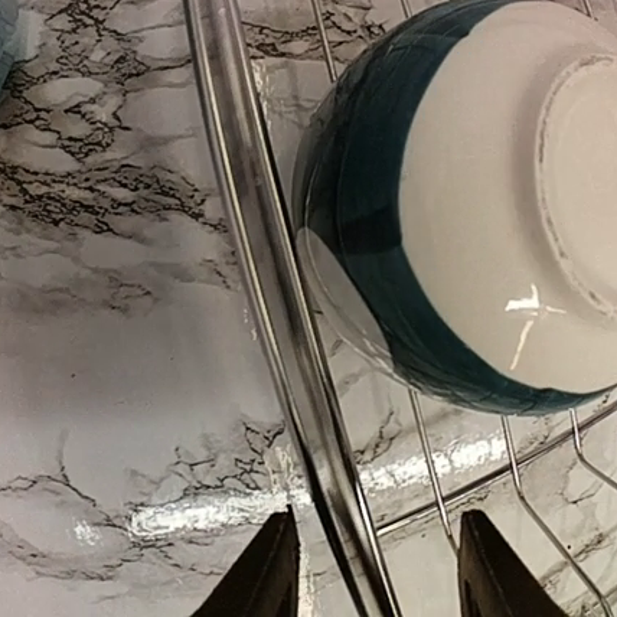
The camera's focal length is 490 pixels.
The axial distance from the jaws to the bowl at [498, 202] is 1.6 centimetres.
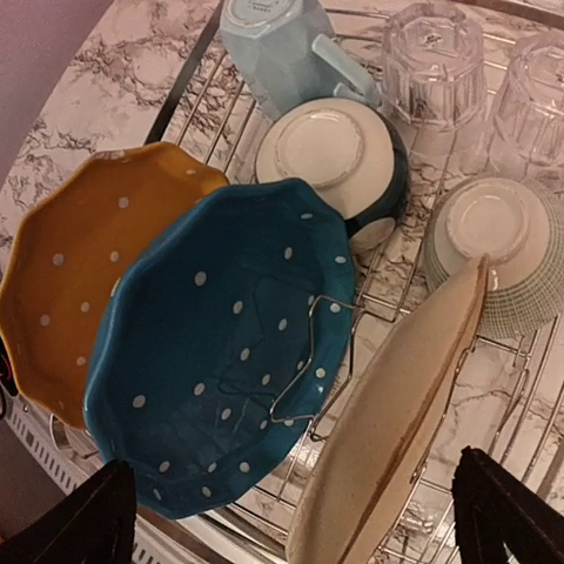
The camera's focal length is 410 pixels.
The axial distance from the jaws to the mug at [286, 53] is 21.5 centimetres.
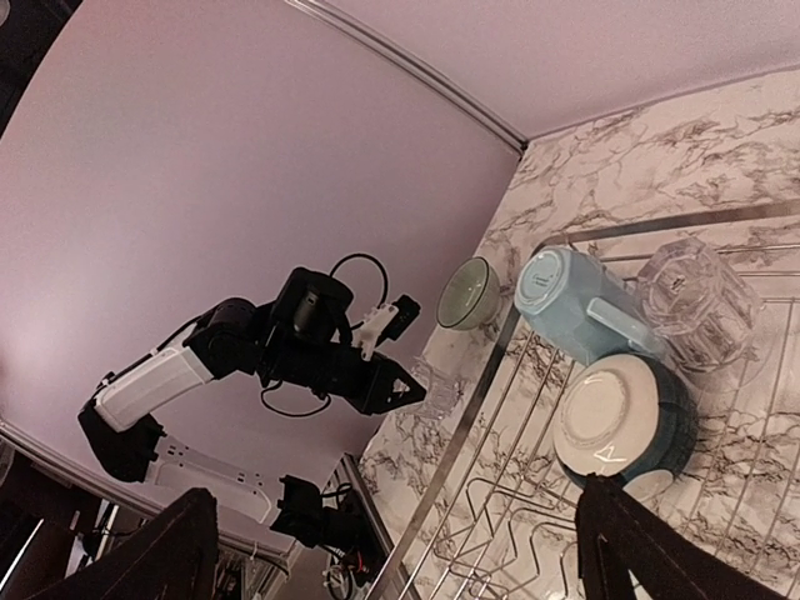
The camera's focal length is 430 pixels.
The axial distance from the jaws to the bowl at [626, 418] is 12.1 centimetres.
